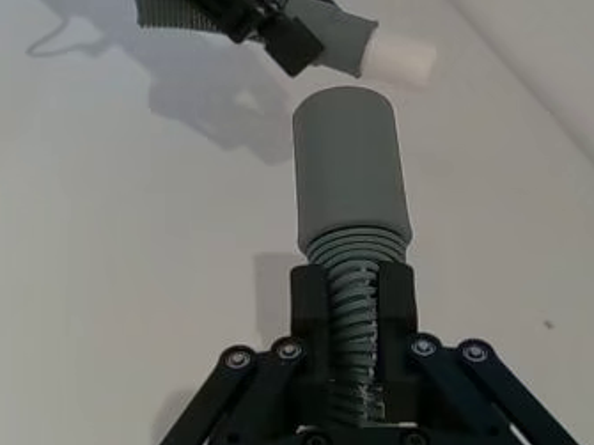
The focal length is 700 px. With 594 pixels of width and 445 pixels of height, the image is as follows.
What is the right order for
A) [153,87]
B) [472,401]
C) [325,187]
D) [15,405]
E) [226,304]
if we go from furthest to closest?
[153,87] > [226,304] > [15,405] > [325,187] > [472,401]

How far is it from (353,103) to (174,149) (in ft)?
0.74

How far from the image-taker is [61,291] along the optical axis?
32.2 centimetres

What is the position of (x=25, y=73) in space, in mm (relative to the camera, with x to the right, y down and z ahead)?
(-158, -87, 407)

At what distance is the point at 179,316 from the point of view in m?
0.33

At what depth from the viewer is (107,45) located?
43.9 cm

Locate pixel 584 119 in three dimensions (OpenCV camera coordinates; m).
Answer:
(0.232, -0.083, 0.550)

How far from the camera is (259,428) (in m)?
0.14

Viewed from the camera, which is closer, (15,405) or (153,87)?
(15,405)

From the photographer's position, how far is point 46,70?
413mm

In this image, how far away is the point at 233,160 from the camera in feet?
1.31

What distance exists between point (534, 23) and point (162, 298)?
0.42 meters

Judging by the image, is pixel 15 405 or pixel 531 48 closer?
pixel 15 405

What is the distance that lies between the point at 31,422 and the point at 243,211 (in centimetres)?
15.0

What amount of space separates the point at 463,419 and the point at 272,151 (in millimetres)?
295

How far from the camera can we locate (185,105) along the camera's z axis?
0.42m

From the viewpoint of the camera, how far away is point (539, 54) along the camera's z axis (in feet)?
1.91

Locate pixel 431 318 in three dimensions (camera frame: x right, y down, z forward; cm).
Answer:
(7.0, 4.9, 36.0)

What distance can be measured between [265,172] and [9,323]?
0.16 meters

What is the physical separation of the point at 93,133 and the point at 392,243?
26.1cm

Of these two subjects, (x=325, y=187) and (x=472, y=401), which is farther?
(x=325, y=187)

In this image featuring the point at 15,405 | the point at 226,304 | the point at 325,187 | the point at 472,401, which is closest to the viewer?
the point at 472,401

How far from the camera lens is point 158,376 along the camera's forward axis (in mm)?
306
